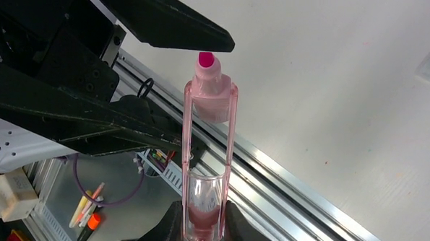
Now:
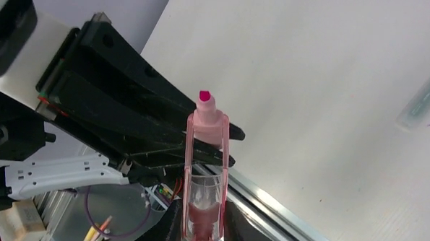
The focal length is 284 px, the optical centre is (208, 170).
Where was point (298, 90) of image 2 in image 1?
[303, 38]
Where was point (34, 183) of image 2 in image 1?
[13, 154]
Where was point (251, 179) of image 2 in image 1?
[249, 140]
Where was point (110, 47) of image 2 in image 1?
moved
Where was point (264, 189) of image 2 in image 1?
[263, 150]
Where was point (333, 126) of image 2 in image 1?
[342, 79]
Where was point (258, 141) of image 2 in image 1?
[257, 98]
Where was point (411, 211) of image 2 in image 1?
[426, 172]
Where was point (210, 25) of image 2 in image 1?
out of view
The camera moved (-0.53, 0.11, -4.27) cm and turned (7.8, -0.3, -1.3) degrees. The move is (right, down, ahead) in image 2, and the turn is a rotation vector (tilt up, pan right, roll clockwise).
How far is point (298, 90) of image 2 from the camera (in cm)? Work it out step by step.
Same point in image 1: (303, 38)
Lens distortion: small
Corrected for the turn = (303, 38) rotated by (-7.8, 0.3, 1.3) degrees = (302, 84)
Disparity in y = 84 - 90 = -6 px, too small to triangulate
Depth: about 51.9 cm
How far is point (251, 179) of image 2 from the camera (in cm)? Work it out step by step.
Same point in image 1: (249, 140)
Lens distortion: small
Corrected for the turn = (249, 140) rotated by (-7.8, 0.3, 1.3) degrees = (251, 180)
Disparity in y = 180 - 179 = 1 px, too small to triangulate
Depth: about 55.1 cm
